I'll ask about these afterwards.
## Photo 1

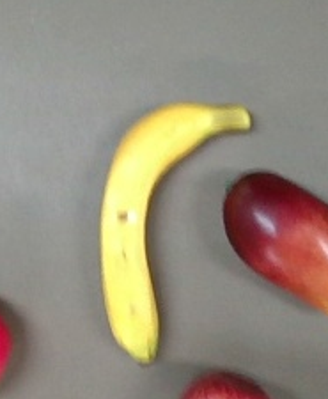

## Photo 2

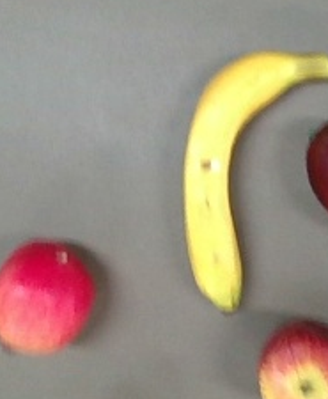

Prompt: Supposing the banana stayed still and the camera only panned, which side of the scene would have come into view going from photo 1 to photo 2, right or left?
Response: Left.

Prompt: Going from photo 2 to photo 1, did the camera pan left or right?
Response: Right.

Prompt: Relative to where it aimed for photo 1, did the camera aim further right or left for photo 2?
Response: Left.

